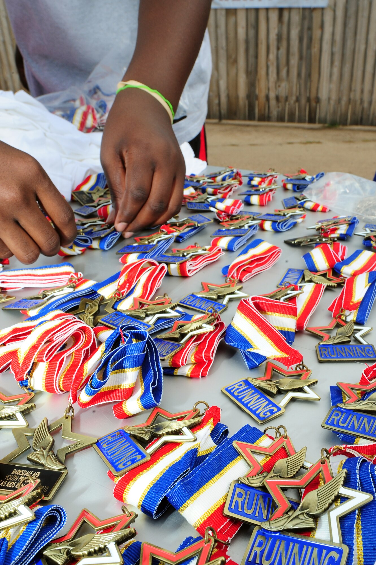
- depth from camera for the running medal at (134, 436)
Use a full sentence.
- The running medal at (134, 436) lies at roughly 331 mm from the camera.
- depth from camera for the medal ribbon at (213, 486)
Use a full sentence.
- The medal ribbon at (213, 486) lies at roughly 306 mm from the camera.
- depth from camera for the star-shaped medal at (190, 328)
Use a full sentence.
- The star-shaped medal at (190, 328) lies at roughly 394 mm from the camera.
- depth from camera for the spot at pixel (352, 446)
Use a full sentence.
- The spot at pixel (352, 446) lies at roughly 310 mm from the camera.
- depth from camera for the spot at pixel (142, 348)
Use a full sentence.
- The spot at pixel (142, 348) lies at roughly 363 mm from the camera.
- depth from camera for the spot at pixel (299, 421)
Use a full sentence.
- The spot at pixel (299, 421) lies at roughly 335 mm from the camera.
